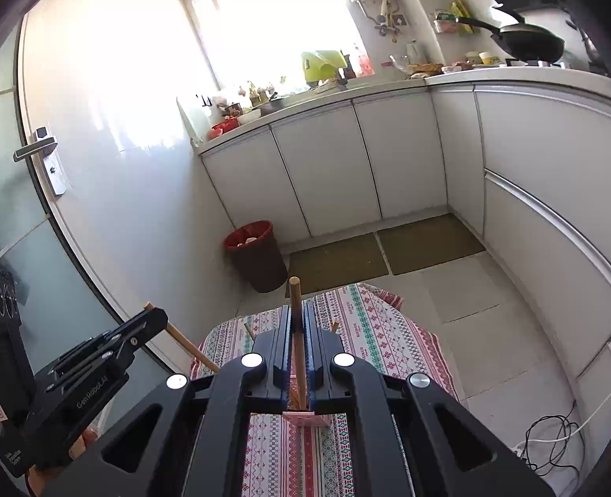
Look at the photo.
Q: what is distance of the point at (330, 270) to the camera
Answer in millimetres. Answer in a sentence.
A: In camera coordinates, the point at (330, 270) has a depth of 1198 mm.
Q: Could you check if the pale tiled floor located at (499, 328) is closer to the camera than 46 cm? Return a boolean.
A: false
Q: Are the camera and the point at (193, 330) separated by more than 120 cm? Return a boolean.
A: false
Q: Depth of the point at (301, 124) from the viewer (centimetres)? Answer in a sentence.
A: The range from the camera to the point at (301, 124) is 102.1 cm.
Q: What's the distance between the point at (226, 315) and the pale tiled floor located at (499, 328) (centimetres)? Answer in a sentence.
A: In the real scene, the point at (226, 315) and the pale tiled floor located at (499, 328) are separated by 112.4 cm, point to point.
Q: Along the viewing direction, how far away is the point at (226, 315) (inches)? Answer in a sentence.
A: Along the camera's viewing axis, the point at (226, 315) is 41.1 in out.
